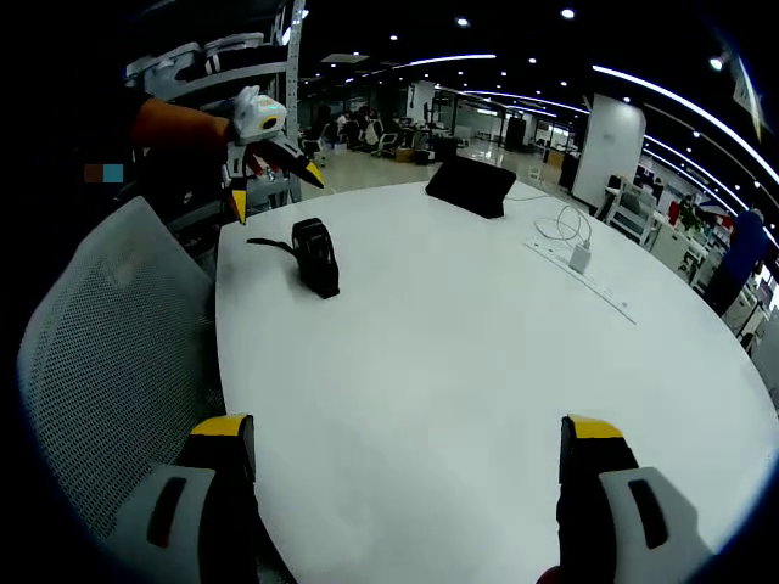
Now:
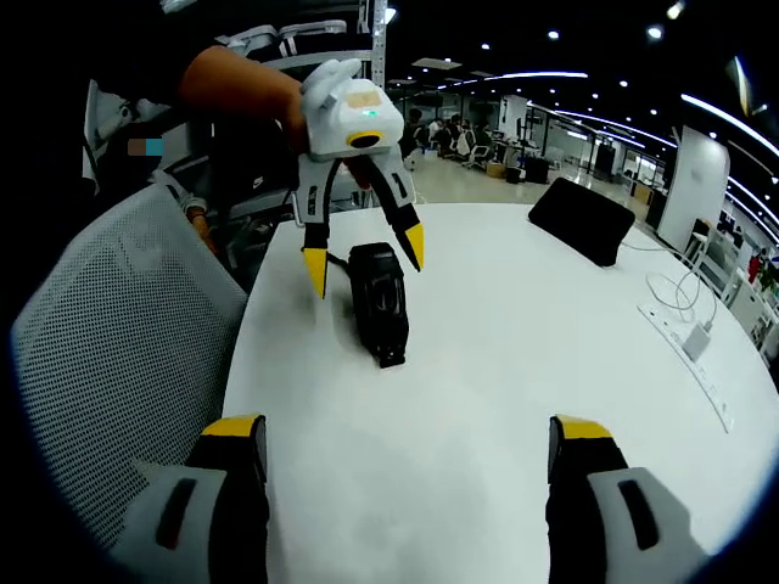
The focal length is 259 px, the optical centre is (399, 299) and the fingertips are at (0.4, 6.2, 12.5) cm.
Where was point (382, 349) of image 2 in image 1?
[323, 286]
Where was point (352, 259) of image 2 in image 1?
[294, 232]
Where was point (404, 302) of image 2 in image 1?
[333, 253]
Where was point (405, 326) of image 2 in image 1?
[336, 269]
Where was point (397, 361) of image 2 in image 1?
[334, 293]
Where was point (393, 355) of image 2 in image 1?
[330, 289]
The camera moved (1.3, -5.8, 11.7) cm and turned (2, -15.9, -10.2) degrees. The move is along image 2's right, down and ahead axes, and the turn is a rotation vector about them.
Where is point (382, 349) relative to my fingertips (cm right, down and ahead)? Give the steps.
Same point in image 1: (323, 286)
Lens distortion: small
Without the rotation = (323, 286) rotated by (-2, 15.9, 10.2) degrees = (399, 289)
Disparity in y = 289 − 349 = -60 px
Pixels from centre = 289 − 299 = -10 px
Depth = (focal length × move down − pixels from centre × move ahead) / disparity = (259 × (-5.8) − (-10) × 11.7) / (-60) = (-1502.2 − (-117)) / (-60) = -1385.2 / (-60) = 23.1 cm
Right of the camera ≈ -1.5 cm
Down from the camera ≈ 4.6 cm
Offset = (right, down, depth) − fingertips = (-1.5, 4.6, 23.1) − (0.4, 6.2, 12.5) = (-1.9, -1.6, 10.6) cm
If I closed now, would that point be between the fingertips? no
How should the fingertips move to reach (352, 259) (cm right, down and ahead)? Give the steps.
Same point in image 1: (294, 232)
Lens distortion: too large to triangulate
Depth ≈ 23.4 cm
Right of the camera = (x − centre x) × depth / focal length = (352 − 399) × 23.4 / 259 = -4.2 cm
Down from the camera = (y − centre y) × depth / focal length = (259 − 299) × 23.4 / 259 = -3.6 cm
Offset = (right, down, depth) − fingertips = (-4.2, -3.6, 23.4) − (0.4, 6.2, 12.5) = (-4.6, -9.8, 10.9) cm
If I closed now, would that point be between the fingertips? no
